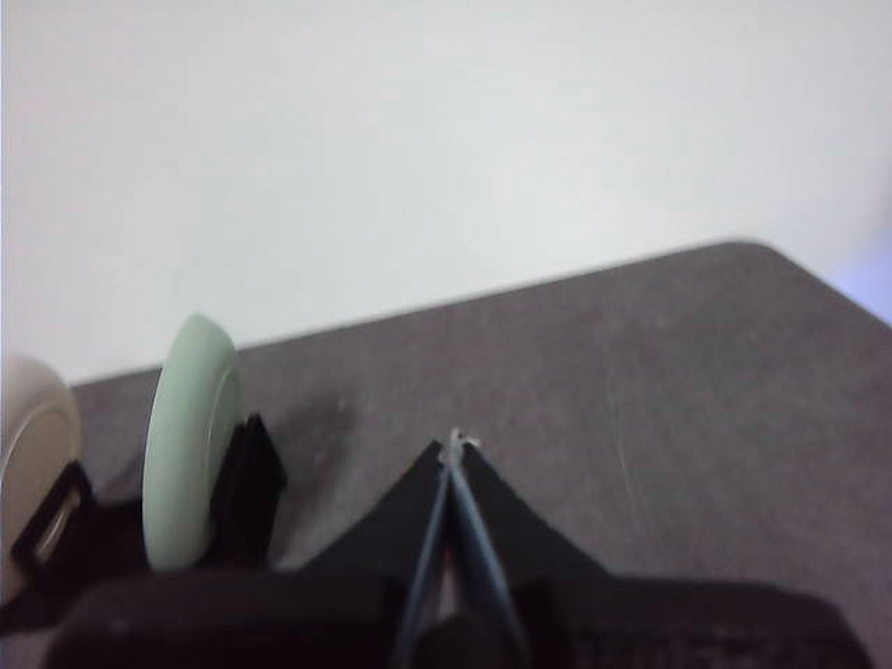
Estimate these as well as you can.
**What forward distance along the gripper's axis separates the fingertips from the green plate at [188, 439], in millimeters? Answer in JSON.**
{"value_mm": 234}

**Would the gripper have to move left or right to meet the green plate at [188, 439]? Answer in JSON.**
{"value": "left"}

